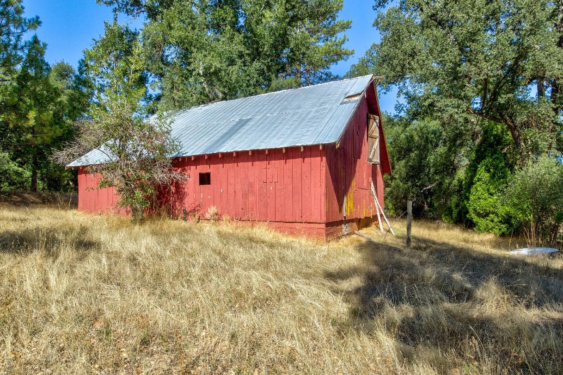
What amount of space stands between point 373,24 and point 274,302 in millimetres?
20322

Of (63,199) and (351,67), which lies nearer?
(63,199)

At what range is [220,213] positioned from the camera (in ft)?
37.8

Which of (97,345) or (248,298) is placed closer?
(97,345)

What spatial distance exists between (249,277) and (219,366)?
2276 millimetres

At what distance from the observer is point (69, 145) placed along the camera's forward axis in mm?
17395

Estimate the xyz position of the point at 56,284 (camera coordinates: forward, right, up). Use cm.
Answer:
(439, -310, -134)

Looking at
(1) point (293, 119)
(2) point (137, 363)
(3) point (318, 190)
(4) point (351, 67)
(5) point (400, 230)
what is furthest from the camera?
(4) point (351, 67)

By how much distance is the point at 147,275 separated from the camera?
17.5ft

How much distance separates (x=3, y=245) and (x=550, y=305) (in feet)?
30.2

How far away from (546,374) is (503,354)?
41 centimetres

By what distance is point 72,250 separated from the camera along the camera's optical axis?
20.3 ft

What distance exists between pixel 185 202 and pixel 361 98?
730cm

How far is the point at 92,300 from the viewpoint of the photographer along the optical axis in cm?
417

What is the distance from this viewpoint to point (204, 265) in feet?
19.9

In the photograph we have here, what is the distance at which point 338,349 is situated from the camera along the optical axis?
352 cm

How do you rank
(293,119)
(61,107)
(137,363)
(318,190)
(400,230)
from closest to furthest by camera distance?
(137,363), (318,190), (293,119), (400,230), (61,107)

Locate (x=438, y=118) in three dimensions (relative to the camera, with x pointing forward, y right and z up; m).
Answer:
(16.89, 7.59, 3.34)

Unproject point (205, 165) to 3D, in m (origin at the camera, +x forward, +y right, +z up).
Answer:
(11.82, -2.75, 0.79)

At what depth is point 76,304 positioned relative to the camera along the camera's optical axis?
3958 millimetres

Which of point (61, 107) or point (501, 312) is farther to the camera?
point (61, 107)

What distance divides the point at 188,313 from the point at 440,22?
17135 millimetres

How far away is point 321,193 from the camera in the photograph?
9.75m
